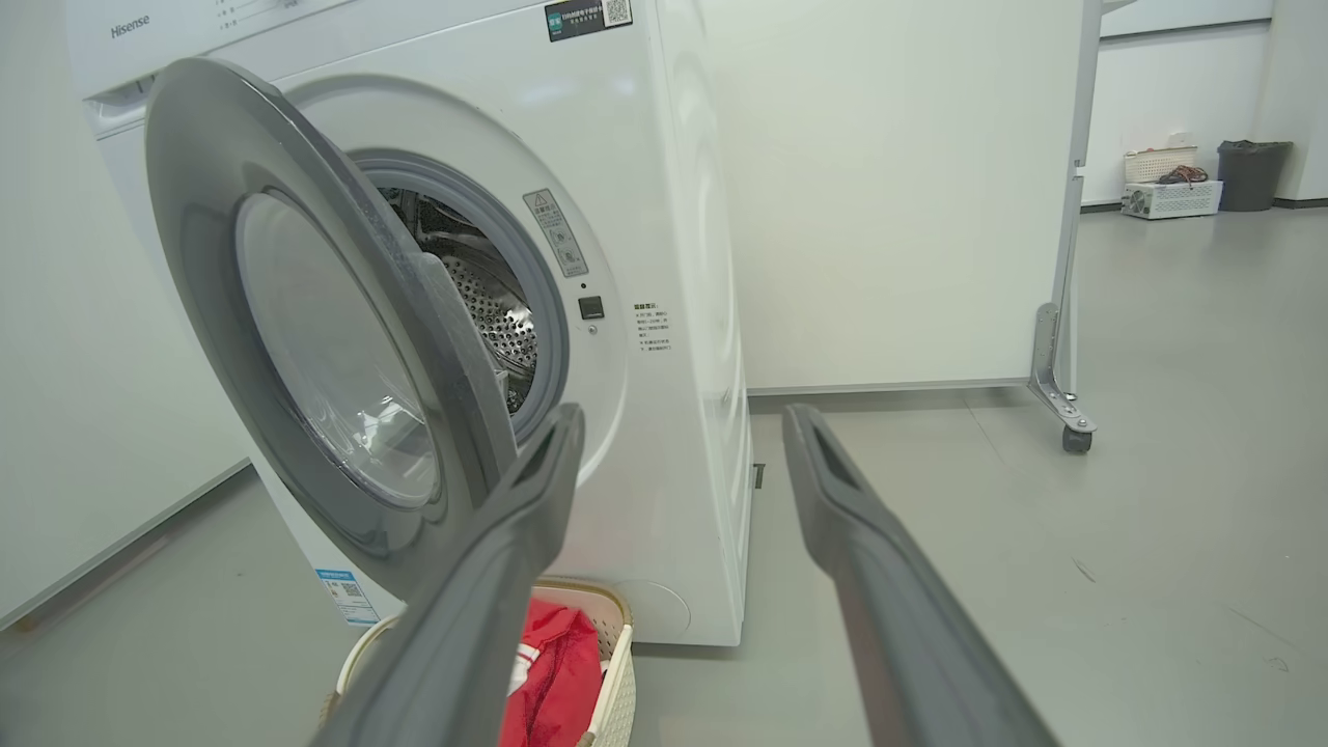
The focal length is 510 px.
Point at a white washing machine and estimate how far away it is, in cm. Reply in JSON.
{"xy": [417, 177], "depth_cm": 45.0}
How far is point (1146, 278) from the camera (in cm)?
173.5
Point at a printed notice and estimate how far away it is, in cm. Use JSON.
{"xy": [546, 211], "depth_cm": 46.2}
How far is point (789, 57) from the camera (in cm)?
89.4
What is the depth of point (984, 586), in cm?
70.9
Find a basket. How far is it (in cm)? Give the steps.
Pixel: (1150, 164)
Endpoints: (1125, 168), (1195, 161)
Span in the image = √((1195 - 1125)² + (168 - 161)²) = 70 px
Real span ≈ 36.1 cm
Depth = focal length · real span / span in the image = 510 · 36.1 / 70 = 263.0 cm
